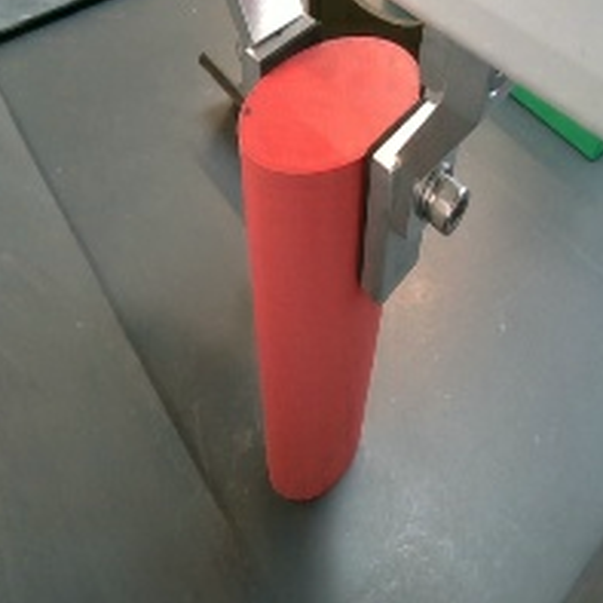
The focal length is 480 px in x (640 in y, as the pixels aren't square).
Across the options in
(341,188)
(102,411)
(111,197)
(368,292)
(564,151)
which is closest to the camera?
(341,188)

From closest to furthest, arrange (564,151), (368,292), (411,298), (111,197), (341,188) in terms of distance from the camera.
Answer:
1. (341,188)
2. (368,292)
3. (411,298)
4. (111,197)
5. (564,151)

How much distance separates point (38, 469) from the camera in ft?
0.563

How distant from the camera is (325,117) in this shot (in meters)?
0.121

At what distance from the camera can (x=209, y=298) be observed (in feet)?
0.930

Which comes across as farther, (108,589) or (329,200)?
(108,589)

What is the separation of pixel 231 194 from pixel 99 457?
171mm

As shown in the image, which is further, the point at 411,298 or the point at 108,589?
the point at 411,298

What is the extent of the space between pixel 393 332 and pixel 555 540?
111 millimetres

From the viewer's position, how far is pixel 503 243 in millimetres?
304

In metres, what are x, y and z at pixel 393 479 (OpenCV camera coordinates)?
(0.045, 0.065, 0.230)

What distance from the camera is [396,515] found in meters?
0.222

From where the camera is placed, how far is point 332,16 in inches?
14.23

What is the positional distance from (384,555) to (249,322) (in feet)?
0.391

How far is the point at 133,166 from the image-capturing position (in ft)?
1.113

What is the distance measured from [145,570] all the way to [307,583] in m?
0.073

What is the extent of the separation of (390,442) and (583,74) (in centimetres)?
19.1

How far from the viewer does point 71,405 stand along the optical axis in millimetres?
201

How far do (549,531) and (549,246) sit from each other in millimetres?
143

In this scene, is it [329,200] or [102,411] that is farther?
[102,411]

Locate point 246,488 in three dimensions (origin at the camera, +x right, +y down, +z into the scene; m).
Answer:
(-0.026, 0.067, 0.229)

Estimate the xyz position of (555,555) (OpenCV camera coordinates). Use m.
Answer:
(0.116, 0.087, 0.212)

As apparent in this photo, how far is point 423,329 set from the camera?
27.2 cm
